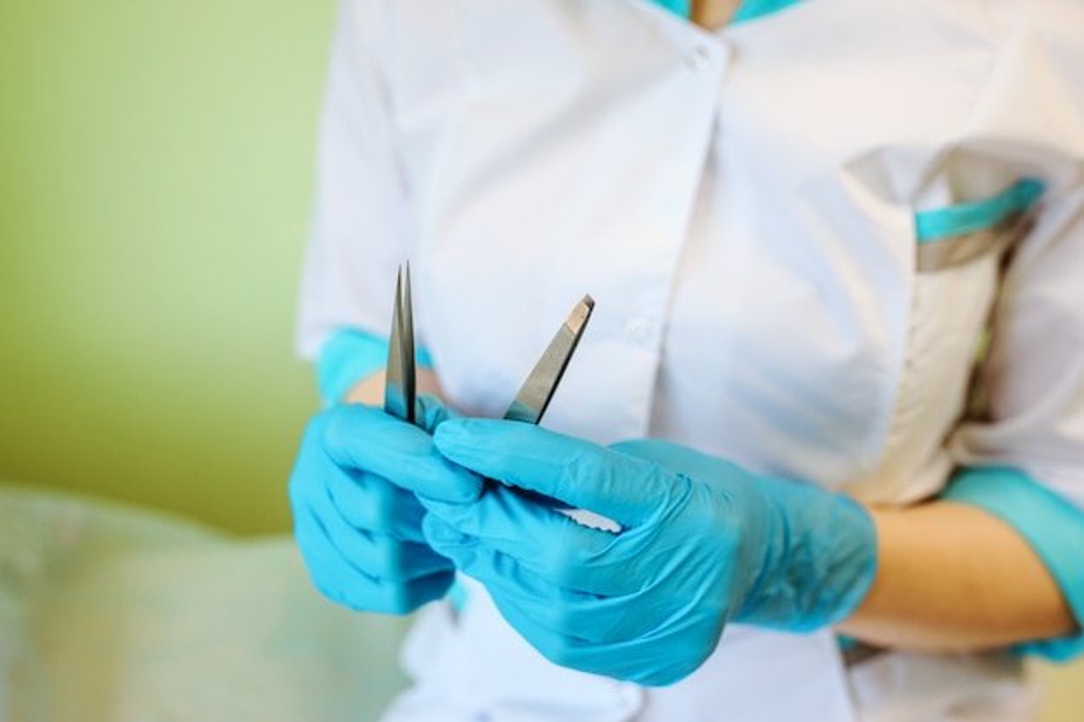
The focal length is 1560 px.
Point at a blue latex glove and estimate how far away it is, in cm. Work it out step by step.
Location: (653, 554)
Edge pixels: (428, 516), (871, 579)
Span in the image = √((871 - 428)² + (579 - 516)²) = 447 px
Physical span ≈ 17.0 cm
Distance from the camera = focal length × physical span / span in the image = 1560 × 17.0 / 447 = 59.3 cm
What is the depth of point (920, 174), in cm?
63.8
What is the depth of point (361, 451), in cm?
60.4
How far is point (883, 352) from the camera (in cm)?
65.6
